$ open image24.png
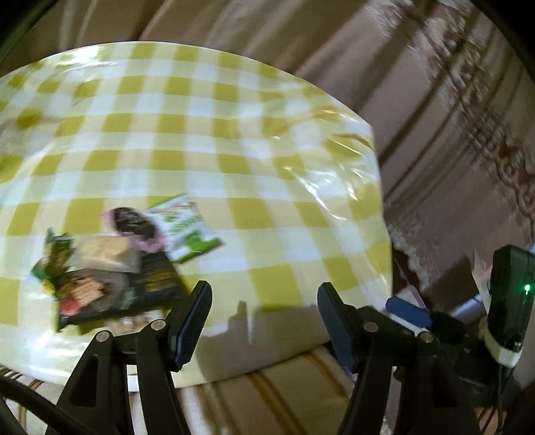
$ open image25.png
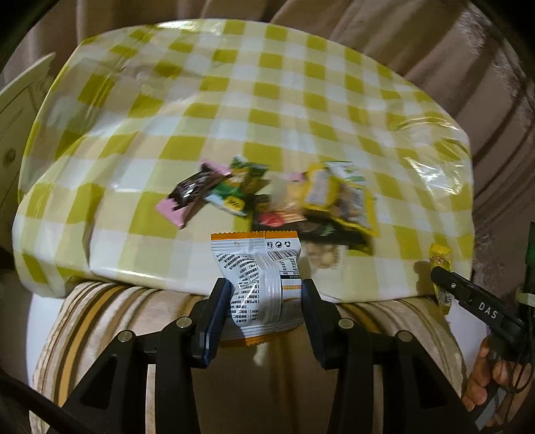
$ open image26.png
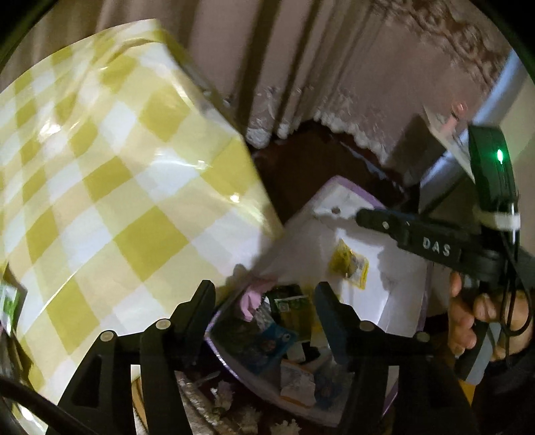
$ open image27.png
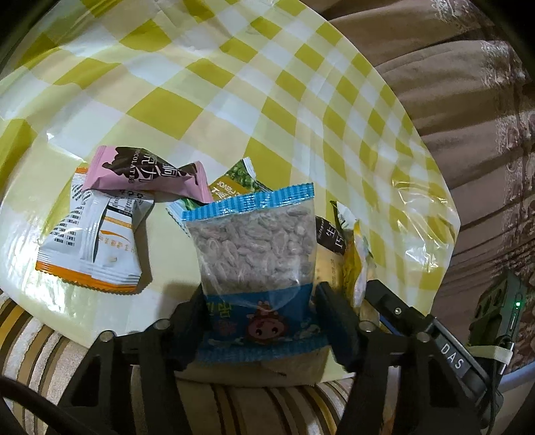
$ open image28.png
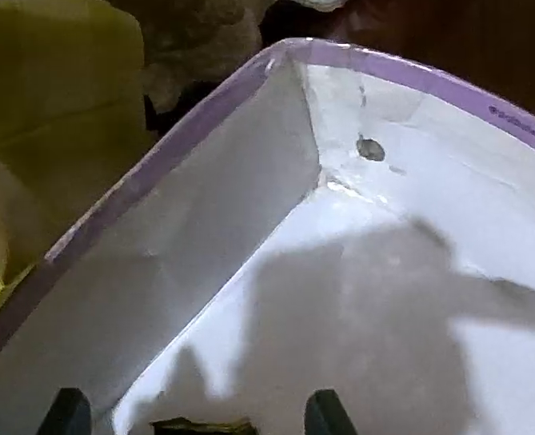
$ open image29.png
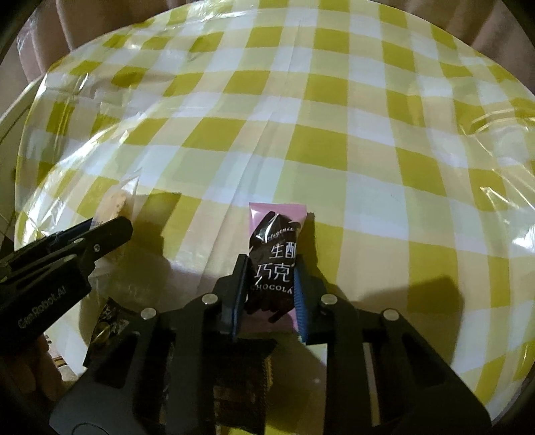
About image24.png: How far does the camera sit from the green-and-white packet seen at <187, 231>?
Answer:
20.2 centimeters
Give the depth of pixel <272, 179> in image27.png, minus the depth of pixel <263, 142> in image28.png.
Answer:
-5.3 centimeters
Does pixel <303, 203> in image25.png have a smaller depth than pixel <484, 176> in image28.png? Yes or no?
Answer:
yes
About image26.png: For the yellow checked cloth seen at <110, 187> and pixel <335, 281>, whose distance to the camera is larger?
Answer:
pixel <335, 281>
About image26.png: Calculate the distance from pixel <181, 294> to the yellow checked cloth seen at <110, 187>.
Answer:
14.5 centimeters
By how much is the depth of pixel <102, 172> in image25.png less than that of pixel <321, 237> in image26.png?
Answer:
17.9 centimeters
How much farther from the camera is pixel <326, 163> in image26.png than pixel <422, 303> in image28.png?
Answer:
111.5 centimeters
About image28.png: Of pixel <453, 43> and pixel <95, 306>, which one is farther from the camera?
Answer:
pixel <453, 43>
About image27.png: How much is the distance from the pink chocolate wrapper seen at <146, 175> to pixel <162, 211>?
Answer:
2.9 centimeters
